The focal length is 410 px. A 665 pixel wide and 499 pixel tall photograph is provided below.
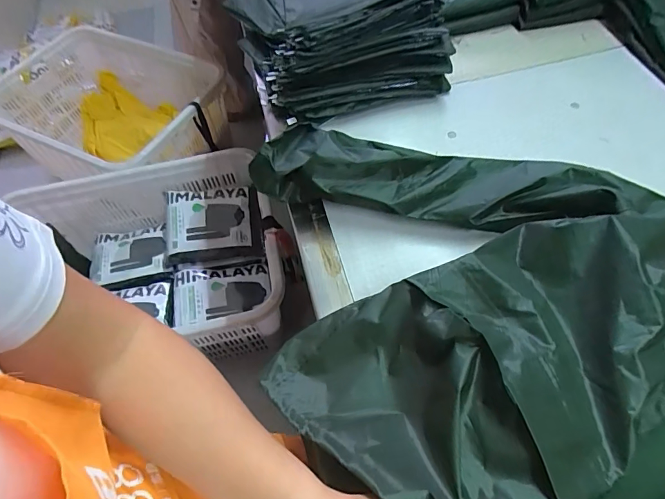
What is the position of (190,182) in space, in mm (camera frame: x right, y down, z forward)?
(-433, -203, 1253)

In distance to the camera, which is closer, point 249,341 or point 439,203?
point 439,203

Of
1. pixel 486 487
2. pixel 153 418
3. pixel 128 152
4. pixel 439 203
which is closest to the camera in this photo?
pixel 153 418

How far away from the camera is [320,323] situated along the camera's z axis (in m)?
0.499

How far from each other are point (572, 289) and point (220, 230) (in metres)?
0.961

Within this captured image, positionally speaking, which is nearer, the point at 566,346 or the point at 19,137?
the point at 566,346

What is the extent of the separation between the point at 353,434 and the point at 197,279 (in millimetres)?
892

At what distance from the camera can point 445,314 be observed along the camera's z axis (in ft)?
1.394

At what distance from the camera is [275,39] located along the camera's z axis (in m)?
0.734

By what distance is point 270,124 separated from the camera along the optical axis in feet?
2.429

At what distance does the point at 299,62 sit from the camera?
0.674 m

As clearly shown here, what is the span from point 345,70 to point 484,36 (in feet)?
1.102

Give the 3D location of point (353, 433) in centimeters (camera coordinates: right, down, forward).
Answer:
(2.0, 17.3, 38.6)

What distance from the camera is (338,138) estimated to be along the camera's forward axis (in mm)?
590

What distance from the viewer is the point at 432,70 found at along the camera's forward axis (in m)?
0.688

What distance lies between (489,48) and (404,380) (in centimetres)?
69.2

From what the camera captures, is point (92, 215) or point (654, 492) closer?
point (654, 492)

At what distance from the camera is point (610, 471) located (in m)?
0.360

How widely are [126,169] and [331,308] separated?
992mm

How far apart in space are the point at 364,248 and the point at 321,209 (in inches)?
3.43

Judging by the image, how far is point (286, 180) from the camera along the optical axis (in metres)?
0.573

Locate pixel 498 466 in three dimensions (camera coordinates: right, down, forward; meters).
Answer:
(0.147, 0.192, 0.363)

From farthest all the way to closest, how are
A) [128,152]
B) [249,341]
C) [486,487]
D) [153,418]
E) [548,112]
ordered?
[128,152]
[249,341]
[548,112]
[486,487]
[153,418]
